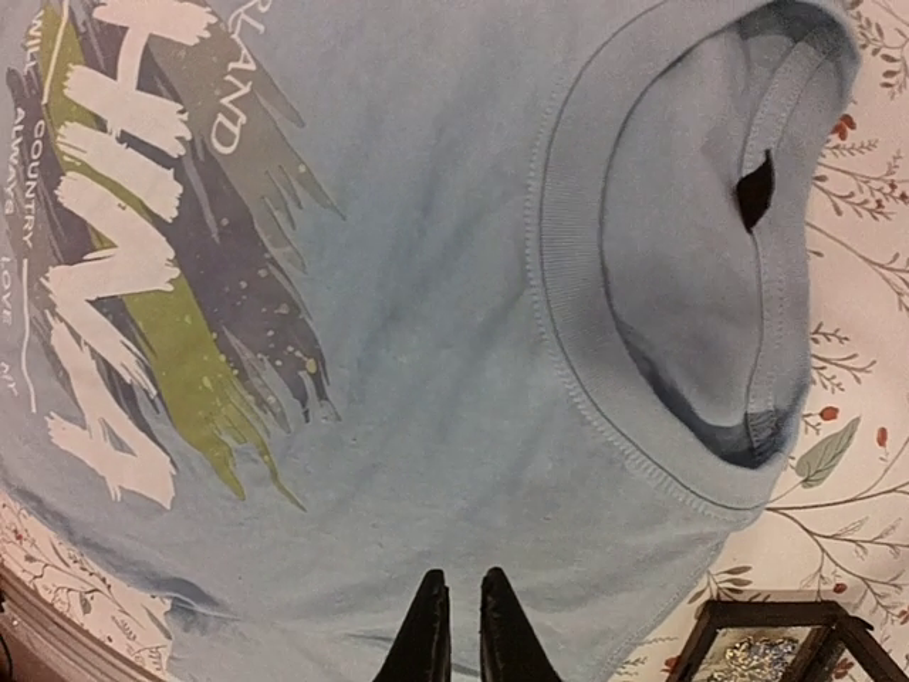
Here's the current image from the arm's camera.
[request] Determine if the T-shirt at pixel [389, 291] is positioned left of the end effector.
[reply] yes
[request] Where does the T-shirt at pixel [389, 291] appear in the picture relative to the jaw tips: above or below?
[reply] above
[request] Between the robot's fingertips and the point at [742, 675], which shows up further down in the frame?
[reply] the point at [742, 675]
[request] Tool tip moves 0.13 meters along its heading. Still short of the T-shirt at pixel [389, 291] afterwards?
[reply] no
